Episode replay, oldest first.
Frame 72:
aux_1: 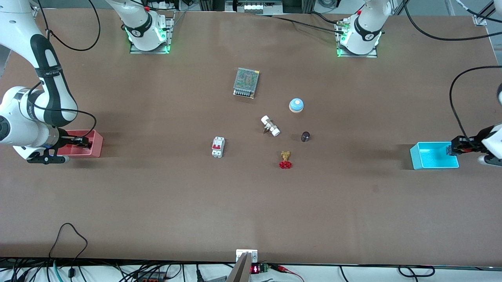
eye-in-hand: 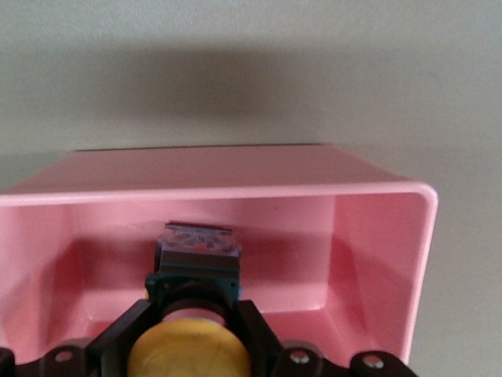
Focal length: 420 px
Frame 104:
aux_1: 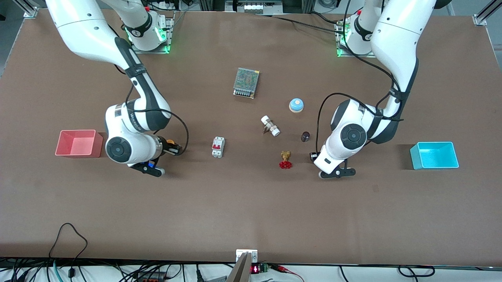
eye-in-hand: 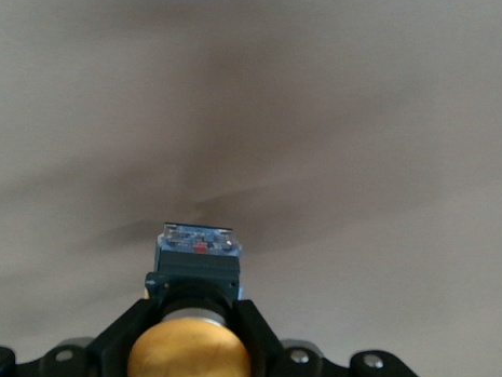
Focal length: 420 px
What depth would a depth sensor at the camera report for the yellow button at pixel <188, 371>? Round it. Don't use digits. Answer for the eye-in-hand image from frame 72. thirteen centimetres
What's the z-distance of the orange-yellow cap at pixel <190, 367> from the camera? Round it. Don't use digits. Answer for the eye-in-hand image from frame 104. twelve centimetres
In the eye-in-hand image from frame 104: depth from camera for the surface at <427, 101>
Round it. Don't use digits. nineteen centimetres
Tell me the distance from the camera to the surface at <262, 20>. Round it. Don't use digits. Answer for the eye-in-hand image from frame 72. seventeen centimetres
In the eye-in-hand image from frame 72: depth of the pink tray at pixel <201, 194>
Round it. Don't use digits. twelve centimetres
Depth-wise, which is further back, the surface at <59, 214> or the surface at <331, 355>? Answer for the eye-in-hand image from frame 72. the surface at <331, 355>
